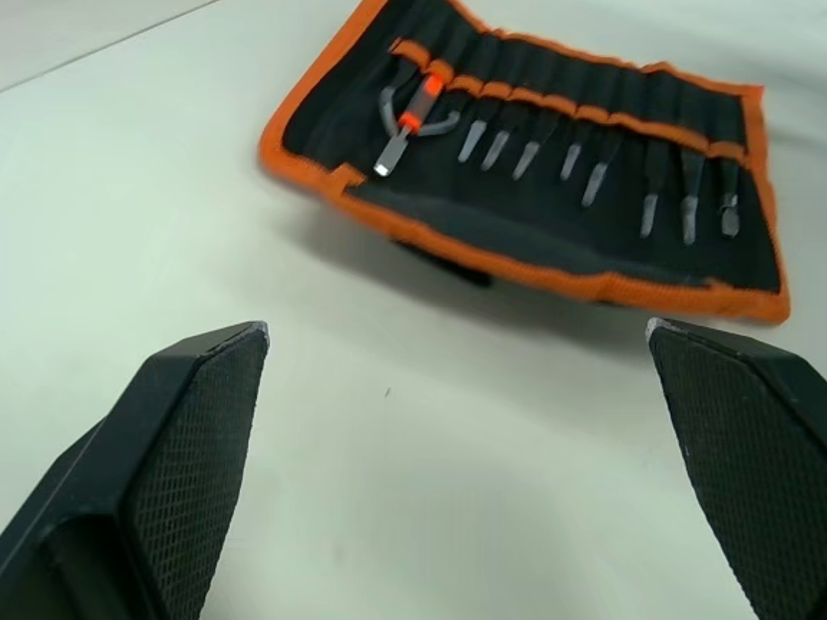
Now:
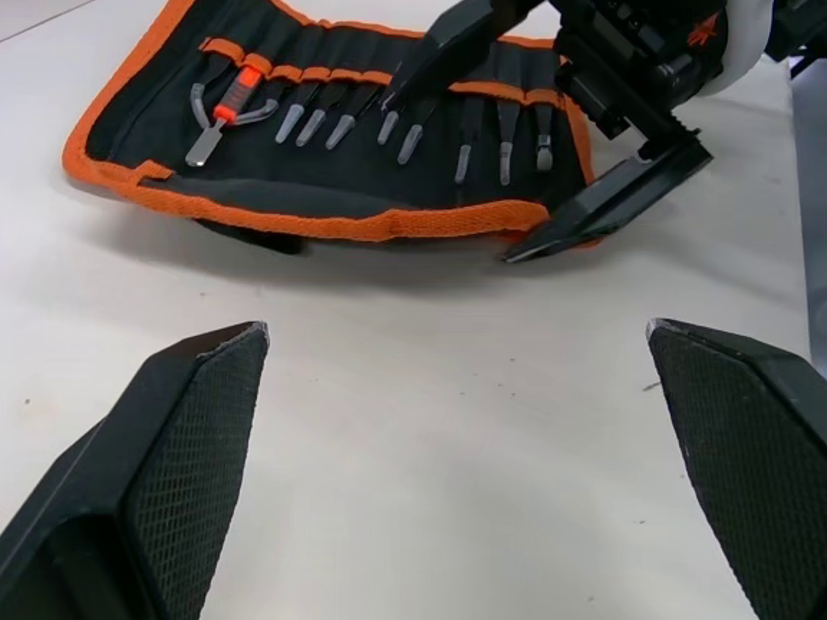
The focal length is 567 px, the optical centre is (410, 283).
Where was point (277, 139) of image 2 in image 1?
[460, 158]
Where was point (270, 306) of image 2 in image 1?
[451, 335]
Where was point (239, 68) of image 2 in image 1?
[423, 74]
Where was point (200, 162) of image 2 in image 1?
[387, 171]
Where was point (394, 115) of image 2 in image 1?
[576, 149]
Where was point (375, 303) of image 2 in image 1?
[557, 352]
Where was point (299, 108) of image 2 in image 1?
[481, 125]
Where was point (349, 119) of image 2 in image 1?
[535, 148]
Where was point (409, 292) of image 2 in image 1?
[592, 346]
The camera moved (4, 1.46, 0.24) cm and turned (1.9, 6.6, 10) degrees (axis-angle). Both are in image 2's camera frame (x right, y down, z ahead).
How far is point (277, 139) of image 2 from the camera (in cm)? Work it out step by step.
Same point in image 1: (460, 158)
Lens distortion: small
With the camera's turn undone = (460, 158) rotated by (-1.9, -6.6, -10) degrees = (374, 177)
Disparity in x = 374 - 277 = 97 px
Pixels from centre = 374 - 410 = -36 px
Depth = (focal length * move right - pixels from centre * move ahead) / disparity = (567 * 4 - (-36) * 0.24) / 97 = (2268 - (-8.64)) / 97 = 2276.64 / 97 = 23.5 cm
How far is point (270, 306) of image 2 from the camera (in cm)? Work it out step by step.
Same point in image 1: (451, 335)
Lens distortion: small
With the camera's turn undone = (451, 335) rotated by (-1.9, -6.6, -10) degrees = (396, 352)
Disparity in x = 396 - 270 = 126 px
Pixels from centre = 396 - 410 = -14 px
Depth = (focal length * move right - pixels from centre * move ahead) / disparity = (567 * 4 - (-14) * 0.24) / 126 = (2268 - (-3.36)) / 126 = 2271.36 / 126 = 18.0 cm
